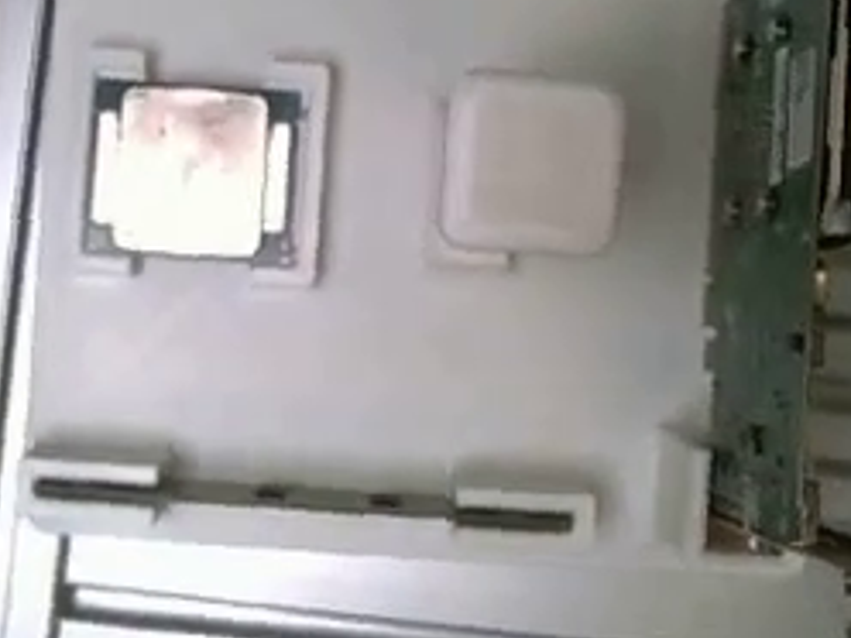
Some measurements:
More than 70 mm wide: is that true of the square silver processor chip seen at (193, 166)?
no
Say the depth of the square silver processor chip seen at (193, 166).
approx. 13.5 in
